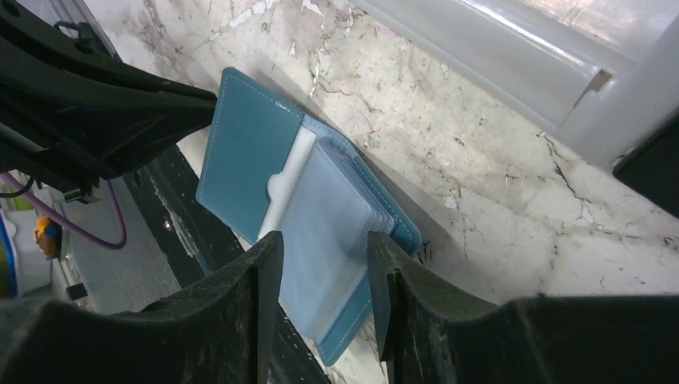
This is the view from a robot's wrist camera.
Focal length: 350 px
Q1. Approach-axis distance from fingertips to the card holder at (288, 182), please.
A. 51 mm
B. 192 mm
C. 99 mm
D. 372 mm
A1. A. 51 mm

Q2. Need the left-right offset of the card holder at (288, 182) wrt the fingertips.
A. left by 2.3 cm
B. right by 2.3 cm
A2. A. left by 2.3 cm

